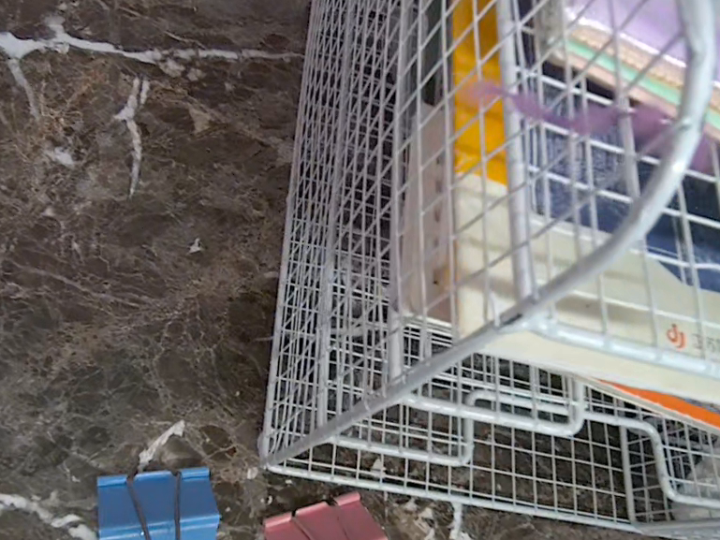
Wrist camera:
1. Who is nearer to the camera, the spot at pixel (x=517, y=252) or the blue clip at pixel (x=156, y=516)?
The spot at pixel (x=517, y=252)
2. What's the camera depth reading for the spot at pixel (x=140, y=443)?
28.0 cm
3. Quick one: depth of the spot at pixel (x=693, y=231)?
15.7 cm
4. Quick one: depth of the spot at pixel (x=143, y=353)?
29.7 cm
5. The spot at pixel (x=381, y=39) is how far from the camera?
25.3 cm
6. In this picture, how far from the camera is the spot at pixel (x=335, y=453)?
31.4 cm
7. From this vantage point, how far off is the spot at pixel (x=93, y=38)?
35.6 cm
